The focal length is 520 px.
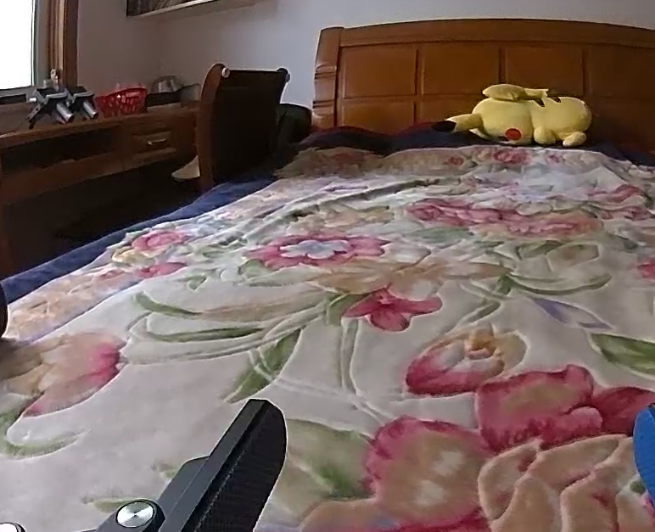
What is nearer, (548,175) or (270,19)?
(548,175)

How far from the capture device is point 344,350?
46.8 cm

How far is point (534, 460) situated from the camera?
292 millimetres

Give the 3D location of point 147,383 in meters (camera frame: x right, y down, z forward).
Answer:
(-0.161, 0.098, 0.432)

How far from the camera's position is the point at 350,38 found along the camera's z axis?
1.884 meters

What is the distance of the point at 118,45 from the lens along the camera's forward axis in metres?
2.012

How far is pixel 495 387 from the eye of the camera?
1.253 ft

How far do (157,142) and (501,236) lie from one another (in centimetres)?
138.5

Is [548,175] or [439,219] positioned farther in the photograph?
[548,175]

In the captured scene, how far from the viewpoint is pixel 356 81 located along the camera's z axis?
189.0 centimetres

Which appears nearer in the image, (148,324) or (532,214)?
(148,324)

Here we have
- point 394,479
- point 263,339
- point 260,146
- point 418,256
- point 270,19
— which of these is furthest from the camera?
point 270,19

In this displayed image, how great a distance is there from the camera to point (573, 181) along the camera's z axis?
3.872ft

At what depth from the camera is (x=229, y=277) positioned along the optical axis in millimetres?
682

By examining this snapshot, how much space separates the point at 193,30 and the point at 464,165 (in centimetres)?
148.9

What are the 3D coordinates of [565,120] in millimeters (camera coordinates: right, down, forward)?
(717, -459, 1459)

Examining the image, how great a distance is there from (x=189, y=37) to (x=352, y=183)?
1403 millimetres

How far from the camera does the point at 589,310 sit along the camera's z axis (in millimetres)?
493

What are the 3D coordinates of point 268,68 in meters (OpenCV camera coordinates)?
(-0.278, -0.819, 2.105)

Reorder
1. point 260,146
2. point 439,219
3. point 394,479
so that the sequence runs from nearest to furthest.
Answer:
point 394,479
point 439,219
point 260,146

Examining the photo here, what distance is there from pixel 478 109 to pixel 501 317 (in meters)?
1.257

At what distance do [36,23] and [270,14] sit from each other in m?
0.992

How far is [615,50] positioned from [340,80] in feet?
3.354
